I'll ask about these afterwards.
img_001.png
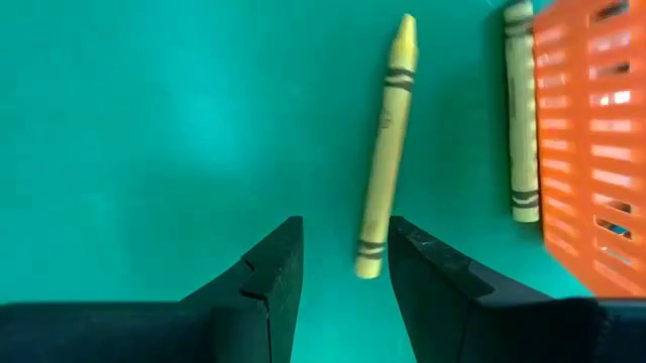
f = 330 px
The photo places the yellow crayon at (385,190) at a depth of 116 mm.
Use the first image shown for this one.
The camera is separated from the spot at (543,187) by 119 mm.
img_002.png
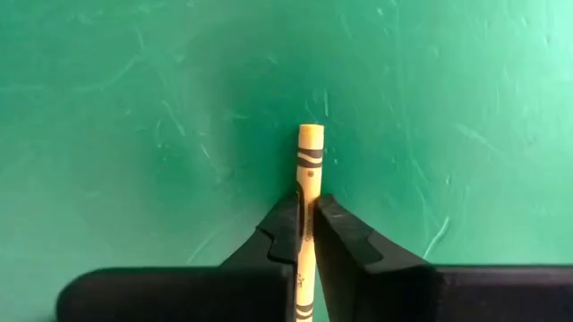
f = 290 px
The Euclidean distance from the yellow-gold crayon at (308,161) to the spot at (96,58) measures 75 mm.
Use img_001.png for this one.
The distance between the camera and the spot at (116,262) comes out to 119 mm.
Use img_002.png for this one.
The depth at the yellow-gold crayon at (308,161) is 95 mm.
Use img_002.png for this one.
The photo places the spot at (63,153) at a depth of 97 mm.
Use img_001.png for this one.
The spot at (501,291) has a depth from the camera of 61 mm.
